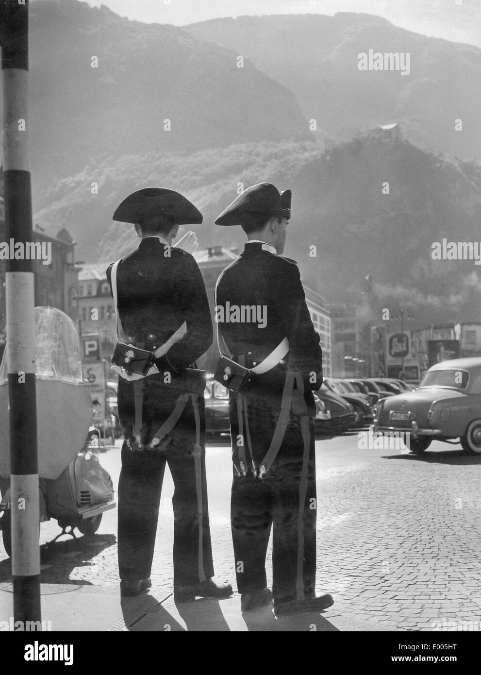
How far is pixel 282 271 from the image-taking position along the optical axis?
3799 millimetres

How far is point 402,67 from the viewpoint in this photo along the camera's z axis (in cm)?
414

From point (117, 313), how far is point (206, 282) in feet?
1.56

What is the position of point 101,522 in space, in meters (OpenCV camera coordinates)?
(-1.19, 1.59, 7.05)

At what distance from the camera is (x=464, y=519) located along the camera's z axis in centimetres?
664

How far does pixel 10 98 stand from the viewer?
321cm

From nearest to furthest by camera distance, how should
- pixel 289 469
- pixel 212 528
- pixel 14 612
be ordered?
pixel 14 612 → pixel 289 469 → pixel 212 528

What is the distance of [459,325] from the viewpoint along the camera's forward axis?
262 inches

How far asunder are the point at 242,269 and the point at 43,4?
165cm

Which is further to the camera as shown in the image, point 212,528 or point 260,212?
point 212,528

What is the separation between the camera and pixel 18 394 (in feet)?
10.2

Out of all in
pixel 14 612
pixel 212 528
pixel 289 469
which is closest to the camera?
pixel 14 612

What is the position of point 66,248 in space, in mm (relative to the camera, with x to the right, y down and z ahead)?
(-908, -463, 4281)

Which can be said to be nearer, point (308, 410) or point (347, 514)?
point (308, 410)

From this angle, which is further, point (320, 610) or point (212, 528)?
point (212, 528)

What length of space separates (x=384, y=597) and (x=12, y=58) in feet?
10.1

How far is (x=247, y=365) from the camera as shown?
3.81 metres

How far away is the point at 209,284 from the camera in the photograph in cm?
420

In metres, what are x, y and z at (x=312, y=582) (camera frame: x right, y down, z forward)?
(0.33, 1.13, 3.79)

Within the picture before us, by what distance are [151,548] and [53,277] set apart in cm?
168

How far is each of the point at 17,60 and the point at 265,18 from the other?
62.8 inches

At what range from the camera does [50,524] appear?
22.7ft

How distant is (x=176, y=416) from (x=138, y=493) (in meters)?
0.46
